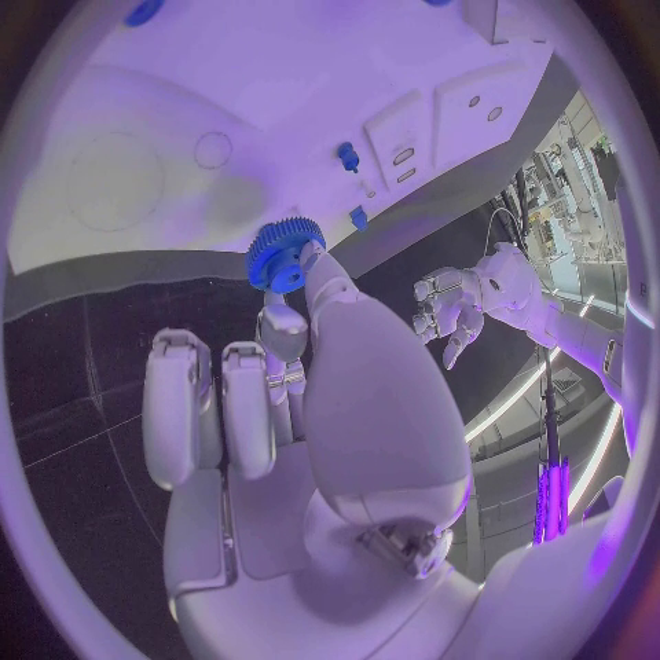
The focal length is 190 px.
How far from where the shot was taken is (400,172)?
17.1 cm

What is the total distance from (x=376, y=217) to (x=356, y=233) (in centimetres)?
4.2

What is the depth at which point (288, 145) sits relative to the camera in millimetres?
103

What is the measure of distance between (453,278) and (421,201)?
0.495 ft

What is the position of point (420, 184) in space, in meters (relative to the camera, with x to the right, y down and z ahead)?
(0.142, -0.171, 0.220)

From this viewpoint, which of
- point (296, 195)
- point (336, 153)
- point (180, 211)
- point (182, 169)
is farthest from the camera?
point (296, 195)

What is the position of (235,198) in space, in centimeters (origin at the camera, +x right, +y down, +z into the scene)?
(-6.9, -8.3, 12.3)

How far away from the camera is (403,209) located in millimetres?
292

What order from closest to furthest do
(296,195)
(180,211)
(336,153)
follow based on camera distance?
(180,211) < (336,153) < (296,195)

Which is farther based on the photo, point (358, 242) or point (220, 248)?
point (358, 242)

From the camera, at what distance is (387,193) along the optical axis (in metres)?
0.22

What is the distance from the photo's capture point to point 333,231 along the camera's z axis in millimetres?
264

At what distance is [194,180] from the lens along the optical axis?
0.09 metres

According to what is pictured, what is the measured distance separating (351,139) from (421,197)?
219 millimetres

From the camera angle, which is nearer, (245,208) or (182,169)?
(182,169)

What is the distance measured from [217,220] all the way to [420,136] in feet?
0.64

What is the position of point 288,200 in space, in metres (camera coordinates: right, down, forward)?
(-0.033, -0.098, 0.157)

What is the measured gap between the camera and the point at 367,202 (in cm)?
22.4

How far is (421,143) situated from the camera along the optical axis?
135 mm

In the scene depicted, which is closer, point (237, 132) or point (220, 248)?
point (237, 132)

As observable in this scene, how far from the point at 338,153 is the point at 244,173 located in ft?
0.26

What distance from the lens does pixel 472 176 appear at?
9.33 inches

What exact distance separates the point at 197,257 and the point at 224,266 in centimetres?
4.5
